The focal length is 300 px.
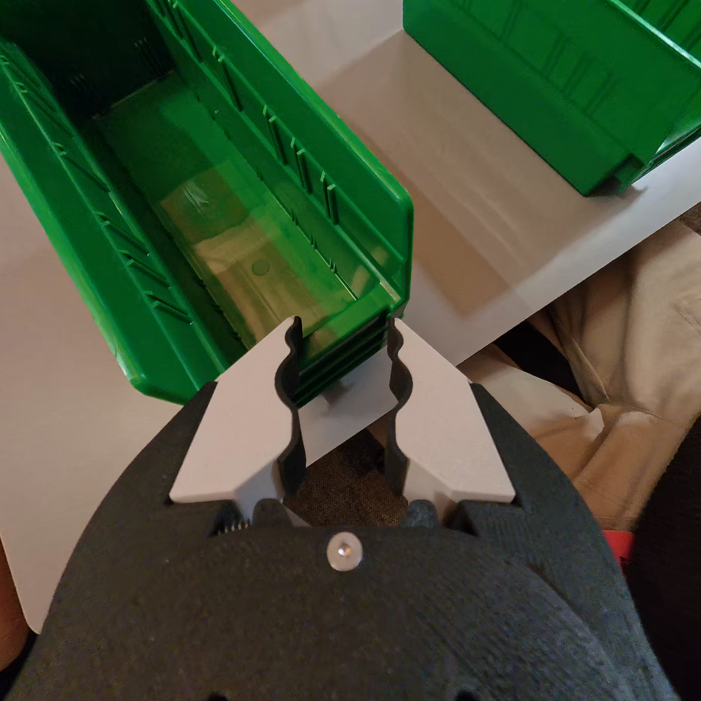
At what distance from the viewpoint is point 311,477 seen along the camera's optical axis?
0.934 metres

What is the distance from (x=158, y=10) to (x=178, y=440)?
0.275 metres

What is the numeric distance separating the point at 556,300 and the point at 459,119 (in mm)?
271

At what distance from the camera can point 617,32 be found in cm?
18.0

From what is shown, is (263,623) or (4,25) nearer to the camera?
(263,623)

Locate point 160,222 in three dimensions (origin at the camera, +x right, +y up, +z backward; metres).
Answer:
(-0.143, 0.096, -0.220)

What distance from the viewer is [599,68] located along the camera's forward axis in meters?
0.197

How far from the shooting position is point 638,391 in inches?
12.28

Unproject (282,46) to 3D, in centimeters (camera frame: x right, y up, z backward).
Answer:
(-7.6, 33.4, -32.2)

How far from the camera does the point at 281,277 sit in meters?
0.209

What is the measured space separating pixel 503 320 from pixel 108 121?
0.363m

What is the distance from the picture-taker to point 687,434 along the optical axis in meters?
0.262

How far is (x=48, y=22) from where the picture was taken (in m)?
0.192

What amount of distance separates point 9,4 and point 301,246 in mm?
223

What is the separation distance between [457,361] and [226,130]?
249mm

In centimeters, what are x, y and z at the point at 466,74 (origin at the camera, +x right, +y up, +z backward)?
(11.0, 26.6, -28.4)

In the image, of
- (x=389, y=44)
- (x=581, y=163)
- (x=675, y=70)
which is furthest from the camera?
(x=389, y=44)

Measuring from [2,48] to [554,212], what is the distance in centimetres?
39.3

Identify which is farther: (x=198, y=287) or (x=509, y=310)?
(x=509, y=310)

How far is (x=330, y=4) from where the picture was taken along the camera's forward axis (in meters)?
0.331

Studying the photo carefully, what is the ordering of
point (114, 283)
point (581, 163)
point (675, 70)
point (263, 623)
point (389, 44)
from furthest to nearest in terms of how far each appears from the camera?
point (389, 44) → point (581, 163) → point (675, 70) → point (114, 283) → point (263, 623)

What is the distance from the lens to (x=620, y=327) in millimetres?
346
